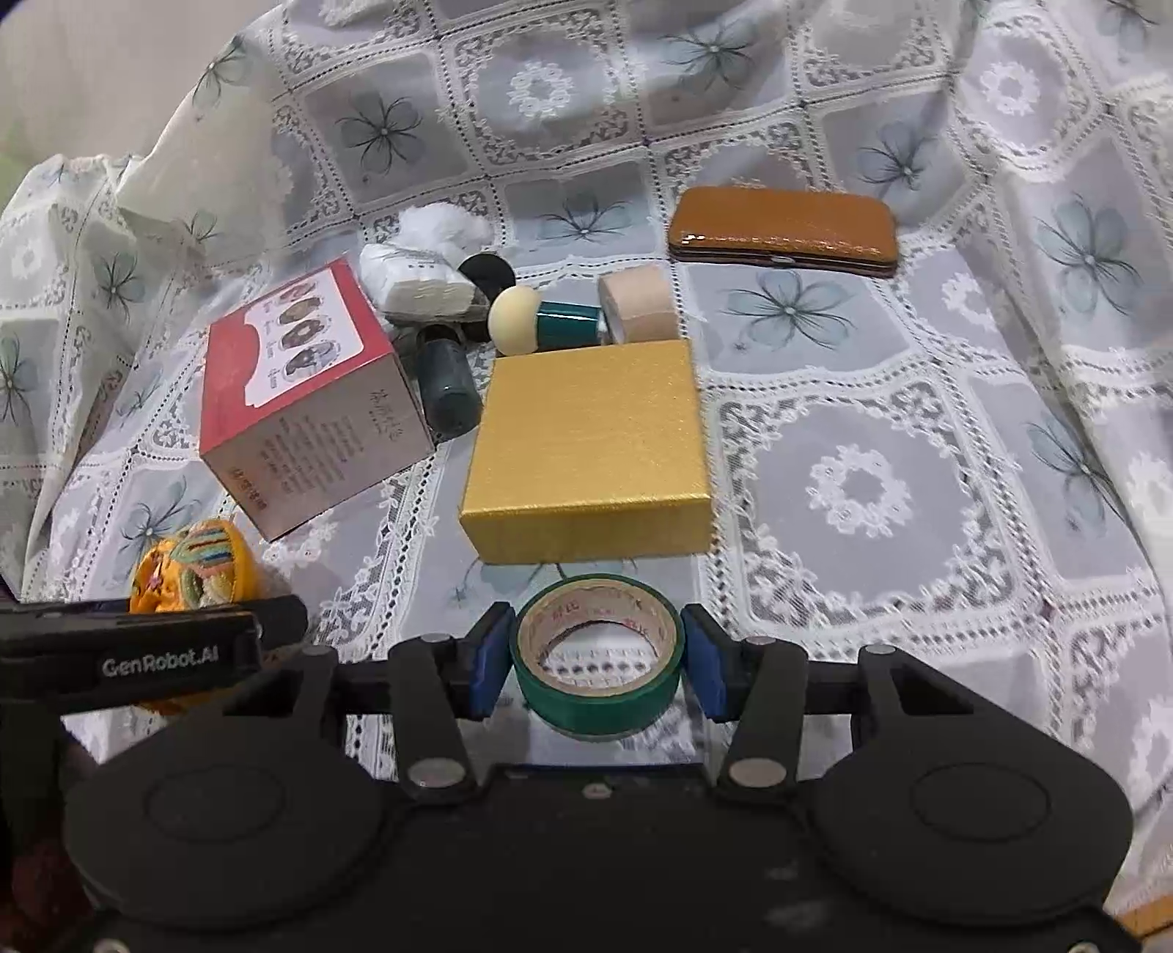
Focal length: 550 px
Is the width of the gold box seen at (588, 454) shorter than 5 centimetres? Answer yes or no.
no
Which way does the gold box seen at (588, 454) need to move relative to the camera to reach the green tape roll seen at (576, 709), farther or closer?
closer
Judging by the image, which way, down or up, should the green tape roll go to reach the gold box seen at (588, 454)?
up
